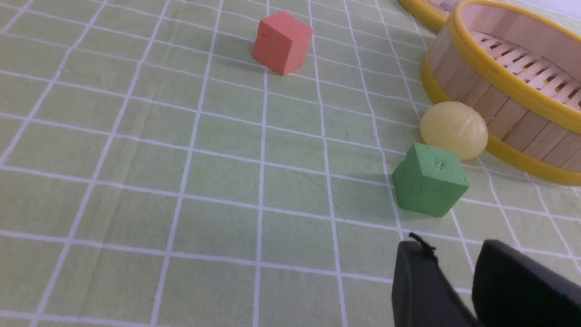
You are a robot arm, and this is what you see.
Estimate the distance between the camera and the red cube at (282,42). Measure in inches. approx. 13.1 inches
Estimate the distance between the camera and the steamer basket at (499,97). Measure in inches. approx. 13.5 inches
Estimate the distance between the camera and the surface at (460,83). Measure in inches. approx. 14.5 inches
